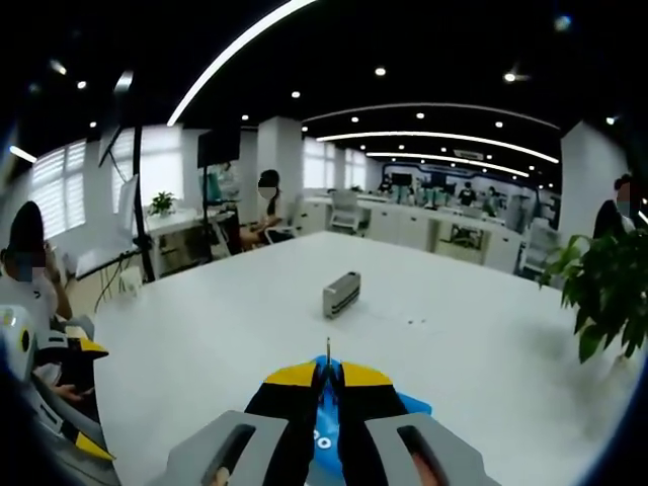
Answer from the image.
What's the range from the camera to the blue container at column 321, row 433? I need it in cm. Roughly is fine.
20
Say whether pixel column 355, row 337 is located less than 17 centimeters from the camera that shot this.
No
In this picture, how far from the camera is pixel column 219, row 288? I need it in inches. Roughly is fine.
21
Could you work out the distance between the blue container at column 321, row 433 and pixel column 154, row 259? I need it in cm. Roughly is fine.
204
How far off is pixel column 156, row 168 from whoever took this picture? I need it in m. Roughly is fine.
2.93
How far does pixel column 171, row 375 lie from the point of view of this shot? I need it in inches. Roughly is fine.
10
